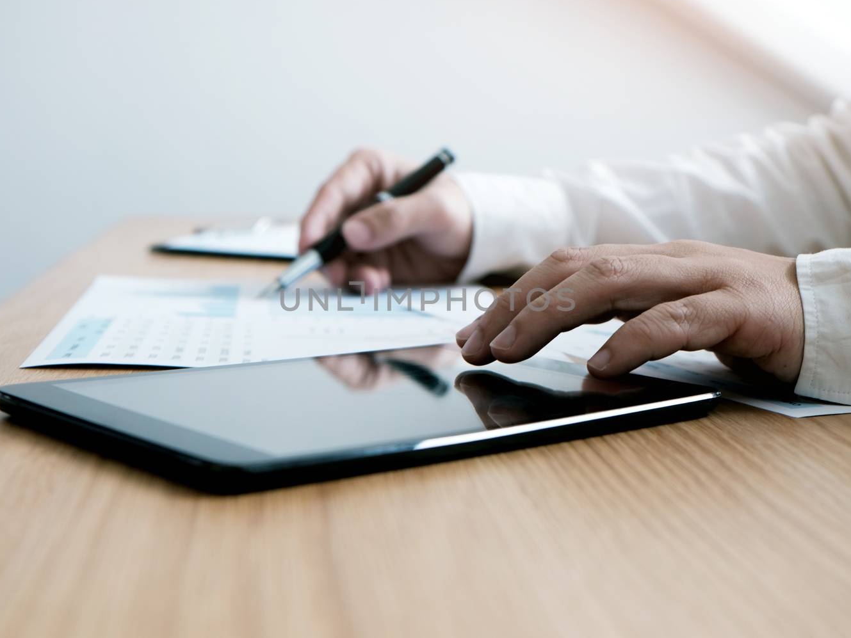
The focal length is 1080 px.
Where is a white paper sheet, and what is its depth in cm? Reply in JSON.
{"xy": [239, 325], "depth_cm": 53.7}
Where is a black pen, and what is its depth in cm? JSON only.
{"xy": [336, 237], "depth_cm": 68.4}
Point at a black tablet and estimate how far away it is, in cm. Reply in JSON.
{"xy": [338, 412], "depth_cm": 39.0}
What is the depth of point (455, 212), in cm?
69.5
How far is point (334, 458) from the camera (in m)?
0.358
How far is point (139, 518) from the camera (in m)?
0.340
